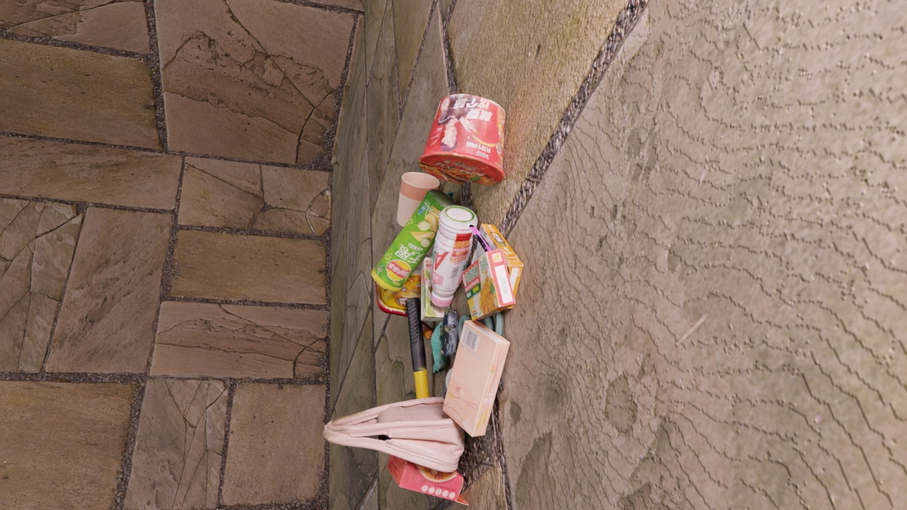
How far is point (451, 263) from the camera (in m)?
1.149
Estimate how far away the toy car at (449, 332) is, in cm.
119.1
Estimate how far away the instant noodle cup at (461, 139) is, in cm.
103.4
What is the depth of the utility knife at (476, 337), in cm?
109.2
